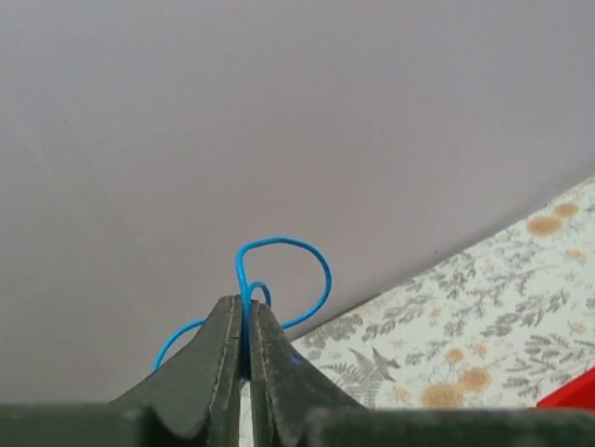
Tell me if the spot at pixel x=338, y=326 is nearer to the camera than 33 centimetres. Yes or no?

No.

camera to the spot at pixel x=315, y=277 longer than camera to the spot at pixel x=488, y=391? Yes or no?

Yes.

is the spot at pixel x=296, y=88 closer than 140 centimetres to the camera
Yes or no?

Yes.

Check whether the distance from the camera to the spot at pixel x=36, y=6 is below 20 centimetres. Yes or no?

No.

